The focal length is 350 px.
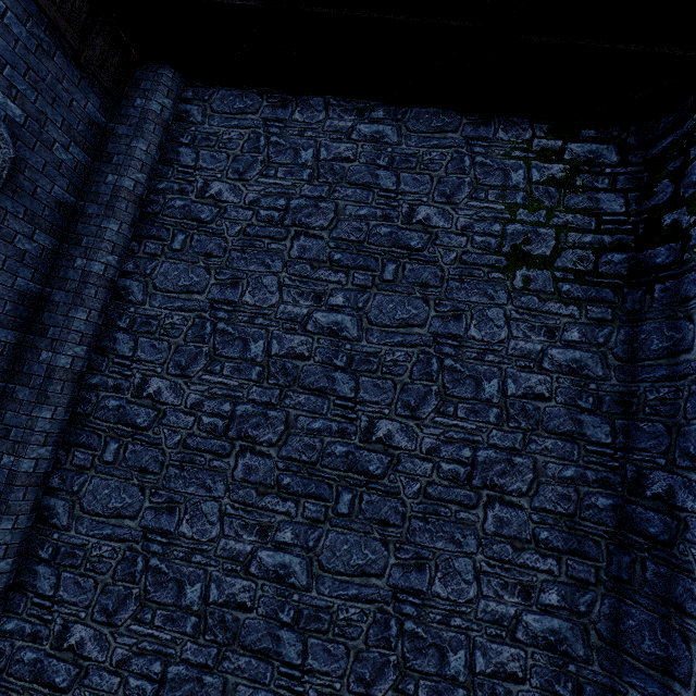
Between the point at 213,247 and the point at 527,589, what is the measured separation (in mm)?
6686

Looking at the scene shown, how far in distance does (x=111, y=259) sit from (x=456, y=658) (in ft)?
24.5

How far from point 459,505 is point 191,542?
3.72m

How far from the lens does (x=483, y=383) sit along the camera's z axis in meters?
5.04

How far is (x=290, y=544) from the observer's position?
4.74m

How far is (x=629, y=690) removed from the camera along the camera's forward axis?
156 inches

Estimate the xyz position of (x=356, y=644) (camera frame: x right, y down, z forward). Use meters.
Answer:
(0.10, 3.80, 4.46)

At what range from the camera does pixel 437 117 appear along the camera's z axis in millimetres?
5977

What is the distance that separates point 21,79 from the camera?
179 inches

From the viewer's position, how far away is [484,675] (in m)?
4.32

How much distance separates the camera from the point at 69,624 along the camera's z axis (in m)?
4.69

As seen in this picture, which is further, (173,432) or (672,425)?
(173,432)

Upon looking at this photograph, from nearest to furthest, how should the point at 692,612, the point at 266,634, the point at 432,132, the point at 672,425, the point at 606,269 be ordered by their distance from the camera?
the point at 692,612
the point at 672,425
the point at 266,634
the point at 606,269
the point at 432,132

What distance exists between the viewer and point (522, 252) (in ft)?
17.7

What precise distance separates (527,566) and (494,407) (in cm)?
206

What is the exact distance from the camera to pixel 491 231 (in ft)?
18.1

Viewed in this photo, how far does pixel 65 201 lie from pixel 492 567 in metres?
8.18

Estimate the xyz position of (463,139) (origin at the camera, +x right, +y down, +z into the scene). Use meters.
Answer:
(1.95, -3.51, 5.86)

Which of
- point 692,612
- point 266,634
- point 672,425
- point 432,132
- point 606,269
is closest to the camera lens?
point 692,612

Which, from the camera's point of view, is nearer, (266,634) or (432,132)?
(266,634)

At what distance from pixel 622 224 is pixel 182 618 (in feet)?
27.7

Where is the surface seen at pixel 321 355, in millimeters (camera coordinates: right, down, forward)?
(-402, 107, 5250)
